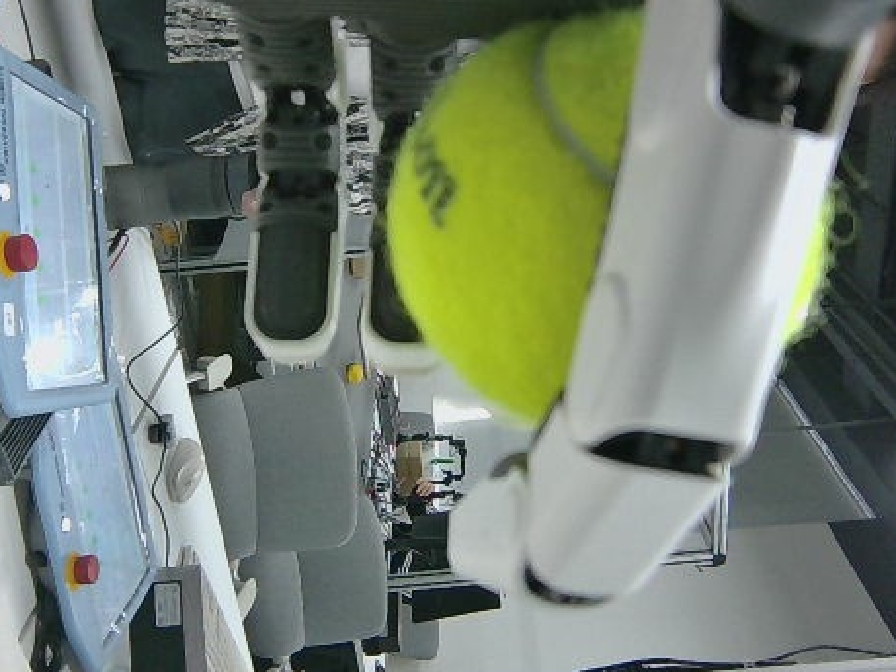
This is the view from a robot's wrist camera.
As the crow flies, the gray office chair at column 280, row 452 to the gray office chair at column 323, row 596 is 634 mm.
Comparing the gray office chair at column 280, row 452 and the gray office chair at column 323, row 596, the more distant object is the gray office chair at column 323, row 596.
